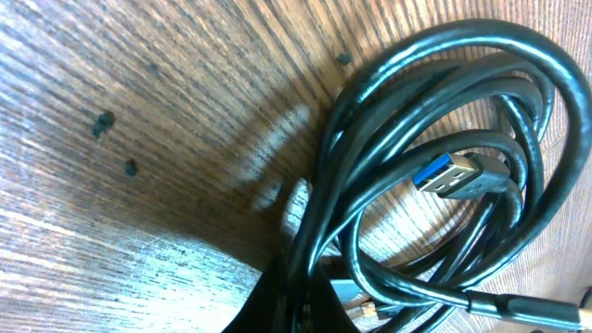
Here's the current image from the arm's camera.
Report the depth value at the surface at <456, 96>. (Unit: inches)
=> 3.0 in
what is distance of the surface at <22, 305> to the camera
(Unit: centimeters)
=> 6.7 cm
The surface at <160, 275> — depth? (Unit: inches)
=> 3.2 in
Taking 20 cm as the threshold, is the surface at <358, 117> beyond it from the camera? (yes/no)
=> no
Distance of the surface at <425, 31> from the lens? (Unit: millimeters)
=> 76 mm
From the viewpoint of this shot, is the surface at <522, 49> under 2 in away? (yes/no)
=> no
